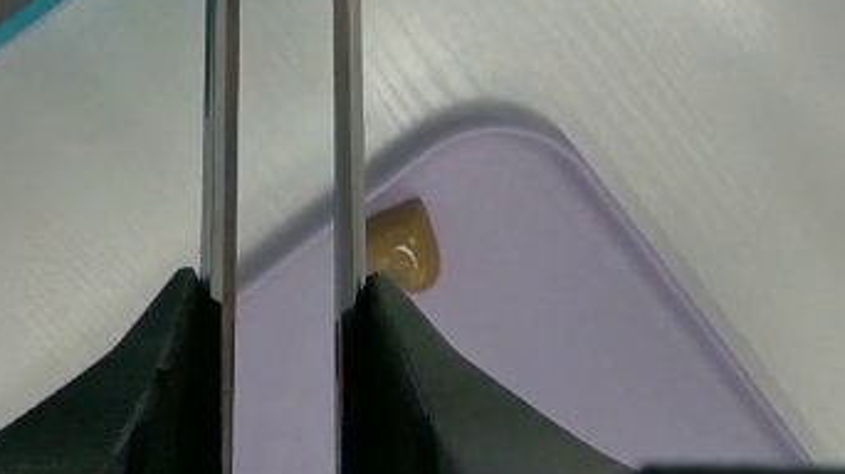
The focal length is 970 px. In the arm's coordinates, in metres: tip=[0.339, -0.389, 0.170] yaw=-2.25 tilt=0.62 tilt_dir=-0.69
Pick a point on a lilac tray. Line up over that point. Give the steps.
Lilac tray: pixel (557, 299)
Spot straight below the gripper: (282, 110)
Gap right in the picture ~ 0.088 m
Gap up in the picture ~ -0.063 m
Picture right, in the arm's axes = (cos(yaw), sin(yaw)) = (cos(-2.25), sin(-2.25)) = (-0.628, -0.778)
Picture up, in the arm's axes = (-sin(yaw), cos(yaw)) = (0.778, -0.628)
Move = gap right * picture right + gap up * picture up = 0.088 * (-0.628, -0.778) + (-0.063) * (0.778, -0.628) = (-0.104, -0.029) m
Goal = tip + move = (0.339, -0.389) + (-0.104, -0.029) = (0.235, -0.418) m
Length of the move = sqrt((-0.104)**2 + (-0.029)**2) = 0.108 m
Lined up before moving (within 0.02 m)? 0.108 >= 0.02, so no
